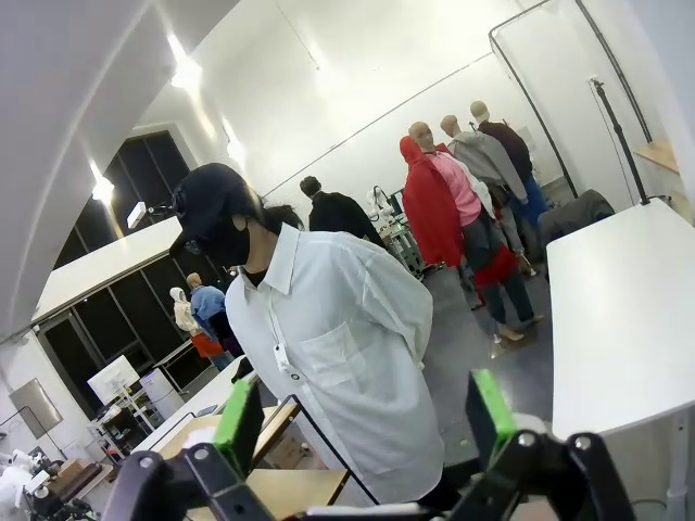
Farther one, the person at <338, 338> or the shelf board at <288, 492>? Reply in plain English.
The person lies farther out.
Checking: how far is the person at <338, 338> from the shelf board at <288, 492> in meters? Reply in plain English.
It's about 0.36 m.
I'm trying to tell which is farther from the camera, point <561, 24> or point <659, 154>. Reply in plain English.
Point <561, 24> is the more distant one.
What is the distance between the camera and point <505, 136> in meters? Reply in plain English.
It's roughly 3.09 m from the lens.
Quick one: depth of point <530, 297> in meters? Reply in plain English.
I'd say 2.95 m.
farther from camera: point <125, 447> or point <417, 237>? Reply in plain English.
Point <125, 447> lies farther out.
What depth would a depth sensor at the camera report for point <65, 168> in meters? Reply in plain English.
Around 1.91 m.
how far is it point <65, 168> to point <530, 297>
In meters, please. Reply in plain English.
~3.50 m
